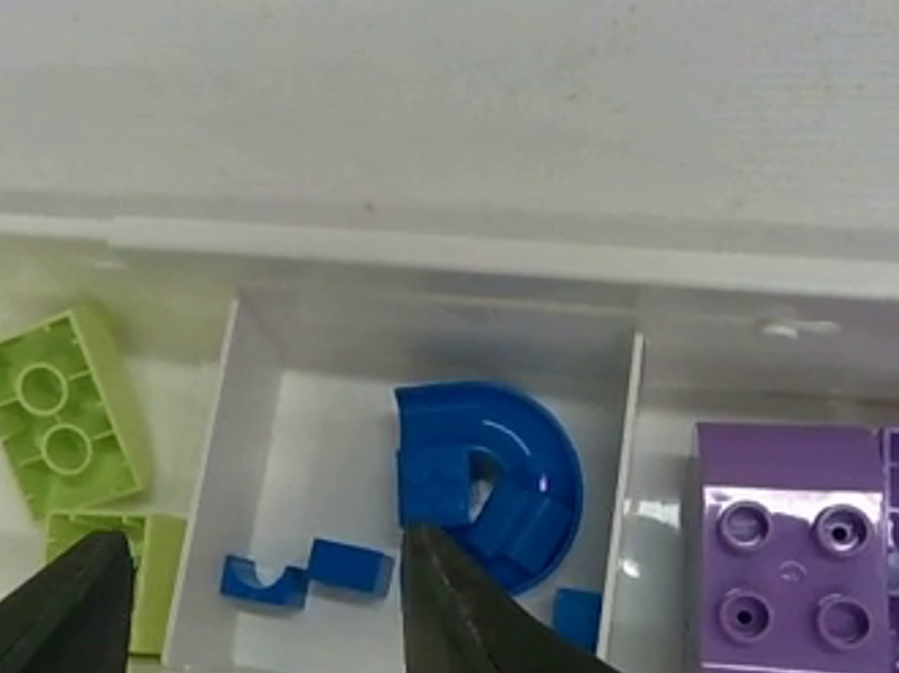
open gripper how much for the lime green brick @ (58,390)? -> about 3.5cm
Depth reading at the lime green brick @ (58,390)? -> about 26.9cm
